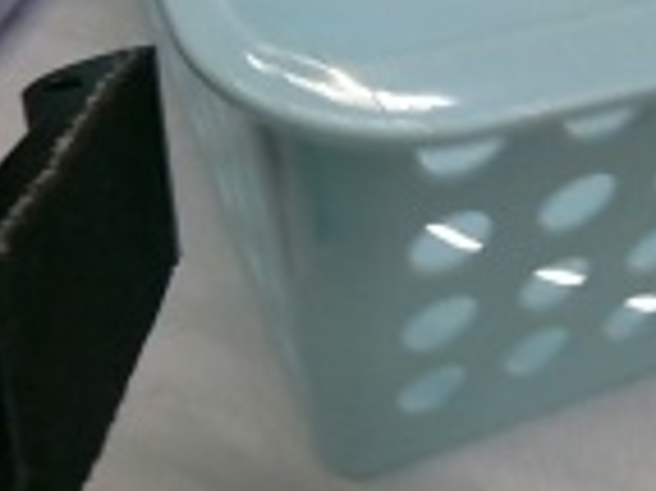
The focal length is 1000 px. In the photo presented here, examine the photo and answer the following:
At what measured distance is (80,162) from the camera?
0.084m

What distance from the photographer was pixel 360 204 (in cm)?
8.7

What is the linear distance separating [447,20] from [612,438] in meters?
0.098

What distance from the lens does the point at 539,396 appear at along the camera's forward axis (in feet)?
0.473

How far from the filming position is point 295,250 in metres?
0.094

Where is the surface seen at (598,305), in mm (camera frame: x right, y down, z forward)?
(33, 7, 118)

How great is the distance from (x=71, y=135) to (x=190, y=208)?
3.74 inches

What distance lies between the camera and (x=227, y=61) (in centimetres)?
7.9

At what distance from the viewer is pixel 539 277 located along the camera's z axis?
105 millimetres

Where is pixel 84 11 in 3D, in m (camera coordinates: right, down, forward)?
(-0.051, -0.050, 0.215)

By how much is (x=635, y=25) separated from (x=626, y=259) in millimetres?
34

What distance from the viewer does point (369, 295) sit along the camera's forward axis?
0.323ft

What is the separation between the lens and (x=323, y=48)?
0.204m

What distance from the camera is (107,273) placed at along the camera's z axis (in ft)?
0.291

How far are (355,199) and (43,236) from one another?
2.5 centimetres

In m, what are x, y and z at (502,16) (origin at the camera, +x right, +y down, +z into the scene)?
(0.037, -0.049, 0.208)
